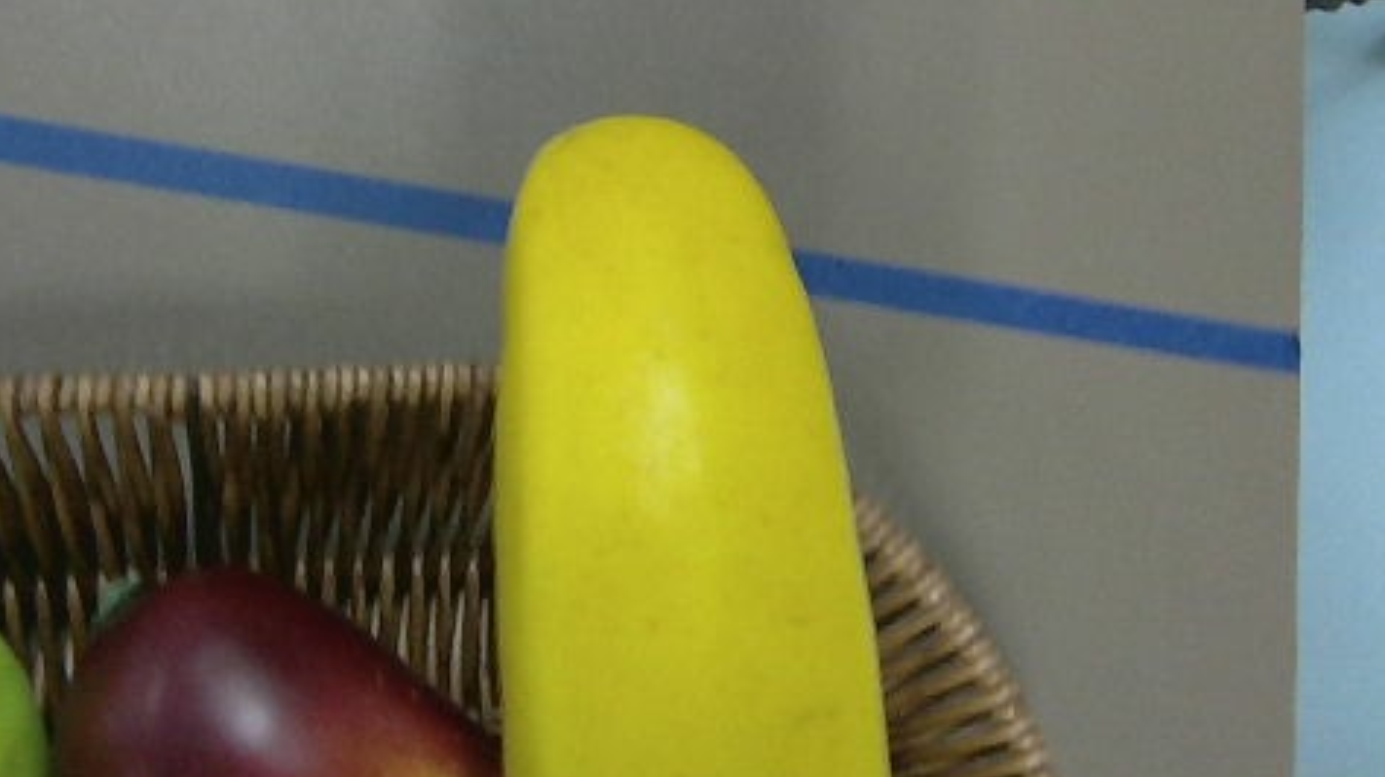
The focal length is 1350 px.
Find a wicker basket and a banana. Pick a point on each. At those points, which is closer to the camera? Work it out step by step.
Wicker basket: pixel (1, 492), depth ≈ 27.0 cm
Banana: pixel (696, 725), depth ≈ 12.0 cm
Compare the depths: 12.0 < 27.0
Closer: banana
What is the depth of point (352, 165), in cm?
32.9
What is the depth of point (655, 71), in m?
0.35
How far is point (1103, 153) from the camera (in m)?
0.37
